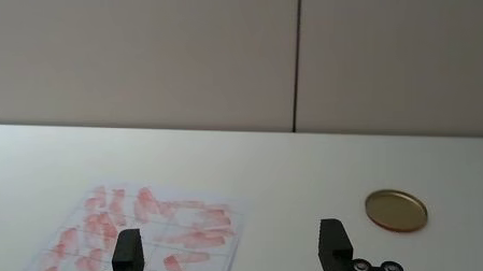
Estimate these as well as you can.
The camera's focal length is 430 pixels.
The true width of the brass-coloured round disc at <396, 211> is 65mm.
The brass-coloured round disc at <396, 211> lies at roughly 470mm from the camera.
